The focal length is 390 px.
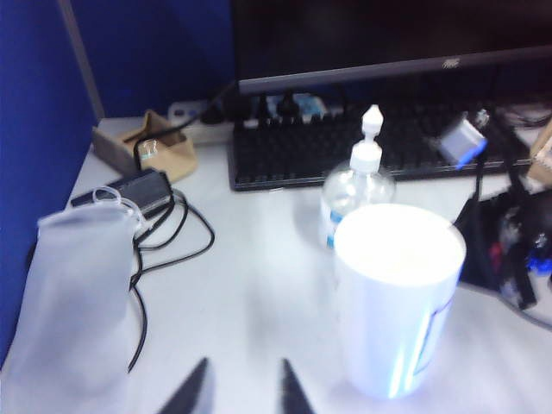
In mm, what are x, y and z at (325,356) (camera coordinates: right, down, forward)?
(40, 141, 373)

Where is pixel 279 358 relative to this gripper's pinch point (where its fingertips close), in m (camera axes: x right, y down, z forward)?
(0.006, 0.105, 0.277)

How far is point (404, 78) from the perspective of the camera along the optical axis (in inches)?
26.14

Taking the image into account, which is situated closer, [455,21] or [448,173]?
[455,21]

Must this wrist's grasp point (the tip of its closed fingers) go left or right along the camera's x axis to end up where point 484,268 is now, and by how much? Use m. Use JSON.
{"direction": "right", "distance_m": 0.151}

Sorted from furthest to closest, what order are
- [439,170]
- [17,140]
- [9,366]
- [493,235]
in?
[439,170] > [17,140] > [9,366] > [493,235]

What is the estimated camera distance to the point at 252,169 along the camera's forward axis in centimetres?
55.7

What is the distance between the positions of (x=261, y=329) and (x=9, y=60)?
1.265 feet

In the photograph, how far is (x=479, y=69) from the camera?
69.9 centimetres

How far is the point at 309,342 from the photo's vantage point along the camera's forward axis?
38.4cm

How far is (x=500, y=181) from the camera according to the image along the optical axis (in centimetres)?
58.0

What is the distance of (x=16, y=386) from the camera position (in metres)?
0.33

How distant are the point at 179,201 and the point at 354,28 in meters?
0.32

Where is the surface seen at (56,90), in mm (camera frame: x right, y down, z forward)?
(-307, -160, 532)

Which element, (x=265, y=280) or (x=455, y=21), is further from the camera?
(x=455, y=21)

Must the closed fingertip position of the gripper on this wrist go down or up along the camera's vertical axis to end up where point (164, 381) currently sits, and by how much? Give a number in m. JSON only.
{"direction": "down", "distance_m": 0.119}

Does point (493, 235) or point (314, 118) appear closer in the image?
point (493, 235)

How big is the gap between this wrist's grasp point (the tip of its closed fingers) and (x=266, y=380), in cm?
28.7

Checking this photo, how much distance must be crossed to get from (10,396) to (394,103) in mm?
631

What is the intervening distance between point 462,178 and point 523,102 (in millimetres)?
304

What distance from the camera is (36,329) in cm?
35.4

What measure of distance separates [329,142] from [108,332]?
38.5 cm

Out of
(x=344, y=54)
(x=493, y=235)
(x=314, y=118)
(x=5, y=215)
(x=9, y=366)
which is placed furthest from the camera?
(x=314, y=118)

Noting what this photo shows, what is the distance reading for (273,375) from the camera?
36.0 centimetres

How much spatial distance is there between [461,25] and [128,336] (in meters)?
0.56

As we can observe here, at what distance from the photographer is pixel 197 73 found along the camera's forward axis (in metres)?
0.68

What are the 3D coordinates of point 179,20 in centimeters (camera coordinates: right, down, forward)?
(-16.3, -29.5, 61.8)
